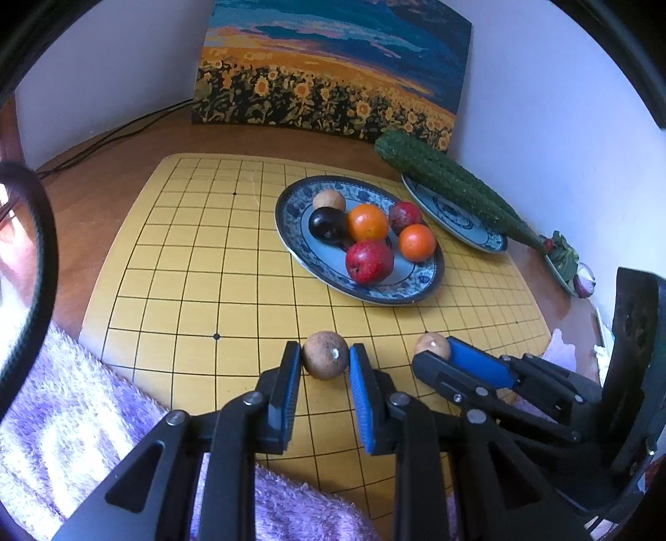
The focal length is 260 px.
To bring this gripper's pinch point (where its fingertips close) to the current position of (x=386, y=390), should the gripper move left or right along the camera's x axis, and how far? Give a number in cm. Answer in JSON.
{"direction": "right", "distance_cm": 2.3}

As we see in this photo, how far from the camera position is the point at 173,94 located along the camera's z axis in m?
0.28

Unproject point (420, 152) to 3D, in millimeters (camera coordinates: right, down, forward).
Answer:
(133, -178, 292)

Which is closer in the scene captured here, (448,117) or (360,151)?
(360,151)

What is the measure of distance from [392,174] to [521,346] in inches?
10.87

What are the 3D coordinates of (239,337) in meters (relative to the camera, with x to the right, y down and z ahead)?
(-0.046, 0.029, 0.134)

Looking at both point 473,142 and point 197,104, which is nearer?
point 197,104

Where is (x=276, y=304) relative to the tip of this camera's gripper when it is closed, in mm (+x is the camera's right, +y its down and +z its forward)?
(-28, -23, 23)

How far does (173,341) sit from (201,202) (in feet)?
0.40

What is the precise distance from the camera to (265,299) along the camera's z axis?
15.4cm

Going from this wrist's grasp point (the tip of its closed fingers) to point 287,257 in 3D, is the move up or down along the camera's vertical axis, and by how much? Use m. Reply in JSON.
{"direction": "up", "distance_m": 0.054}

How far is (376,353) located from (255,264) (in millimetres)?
98

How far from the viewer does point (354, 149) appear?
0.35 metres

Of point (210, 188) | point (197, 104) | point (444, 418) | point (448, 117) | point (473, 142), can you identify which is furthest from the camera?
point (473, 142)

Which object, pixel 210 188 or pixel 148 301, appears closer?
pixel 148 301

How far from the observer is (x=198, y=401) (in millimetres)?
107

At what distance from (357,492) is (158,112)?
519 mm

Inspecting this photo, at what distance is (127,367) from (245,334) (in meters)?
0.07

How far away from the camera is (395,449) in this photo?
0.07m

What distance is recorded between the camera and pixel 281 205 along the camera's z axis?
18.8 centimetres

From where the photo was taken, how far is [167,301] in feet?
0.43

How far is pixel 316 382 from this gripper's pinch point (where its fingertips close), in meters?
0.02

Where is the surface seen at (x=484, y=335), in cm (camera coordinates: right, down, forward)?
(14.3, 4.5, 19.0)

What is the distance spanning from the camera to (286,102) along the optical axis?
0.32 metres

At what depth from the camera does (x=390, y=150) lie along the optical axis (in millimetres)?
259

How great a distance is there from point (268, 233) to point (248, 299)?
61 mm

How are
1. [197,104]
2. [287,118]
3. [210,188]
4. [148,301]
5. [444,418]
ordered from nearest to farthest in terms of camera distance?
[444,418], [148,301], [210,188], [197,104], [287,118]
